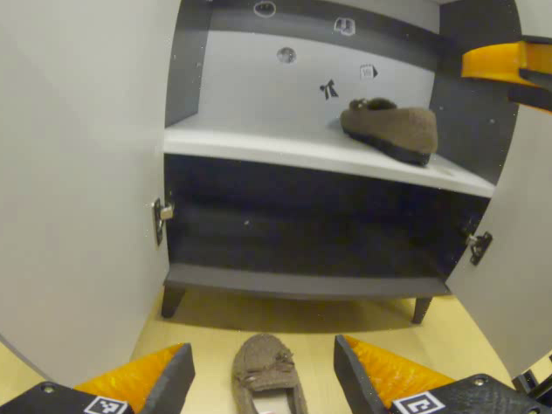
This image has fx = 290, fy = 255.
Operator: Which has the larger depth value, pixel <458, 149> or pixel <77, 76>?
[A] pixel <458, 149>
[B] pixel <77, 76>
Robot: [A] pixel <458, 149>
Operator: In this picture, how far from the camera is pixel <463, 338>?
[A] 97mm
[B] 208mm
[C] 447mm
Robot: [C] 447mm
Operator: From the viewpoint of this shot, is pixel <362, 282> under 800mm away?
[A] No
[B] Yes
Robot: [B] Yes
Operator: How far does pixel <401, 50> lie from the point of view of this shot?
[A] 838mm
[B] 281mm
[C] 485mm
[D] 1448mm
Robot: [C] 485mm
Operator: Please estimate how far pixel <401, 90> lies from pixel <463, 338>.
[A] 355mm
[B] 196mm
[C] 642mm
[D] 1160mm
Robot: [C] 642mm
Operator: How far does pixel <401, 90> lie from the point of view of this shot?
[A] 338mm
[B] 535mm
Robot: [B] 535mm
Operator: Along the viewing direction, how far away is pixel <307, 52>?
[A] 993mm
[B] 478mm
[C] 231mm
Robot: [B] 478mm
